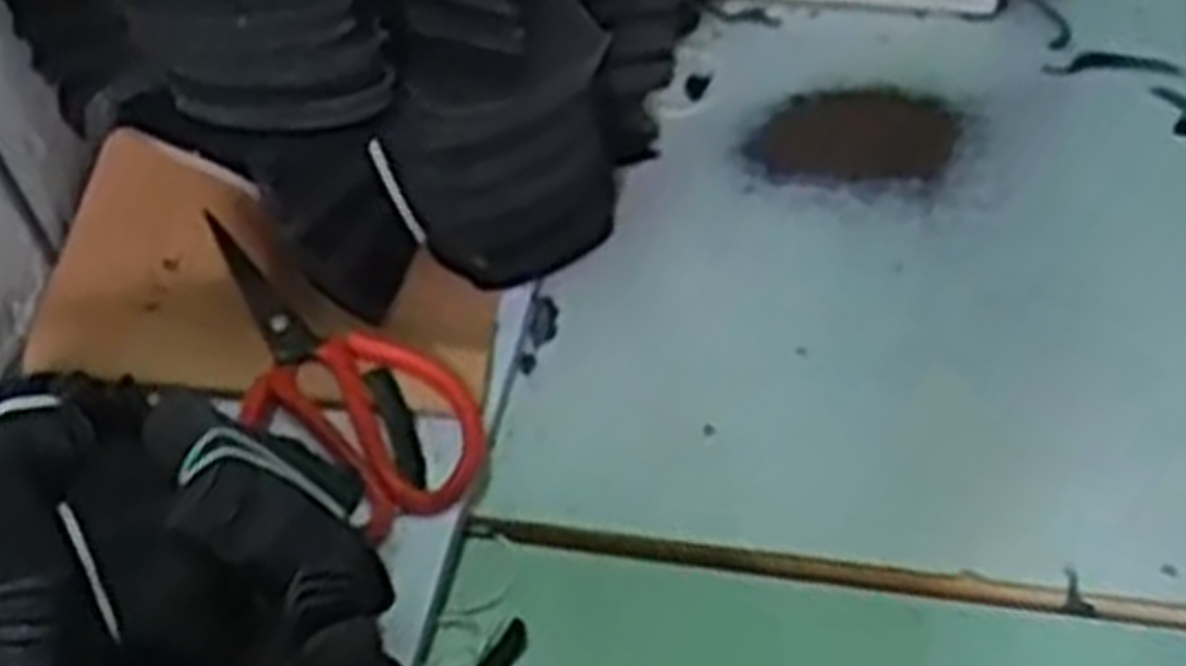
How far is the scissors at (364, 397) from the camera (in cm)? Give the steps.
Opposite edges: (205, 215), (485, 468)
Real span parallel to the image plane ≈ 16.6 cm
Apparent span = √((485 − 205)² + (468 − 215)²) = 377 px
Focal length ≈ 1670 px
Distance = focal length × real span ÷ apparent span = 1670 × 16.6 ÷ 377 = 73.5 cm
